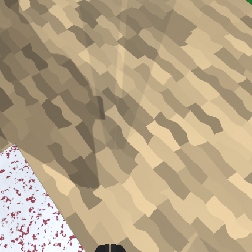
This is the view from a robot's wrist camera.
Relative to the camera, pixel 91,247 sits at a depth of 17.1 cm.
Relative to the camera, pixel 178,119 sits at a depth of 20.1 cm.
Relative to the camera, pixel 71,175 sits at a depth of 18.8 cm.
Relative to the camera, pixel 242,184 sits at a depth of 18.4 cm.
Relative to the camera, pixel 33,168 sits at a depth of 19.0 cm.
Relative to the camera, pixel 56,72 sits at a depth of 21.8 cm.
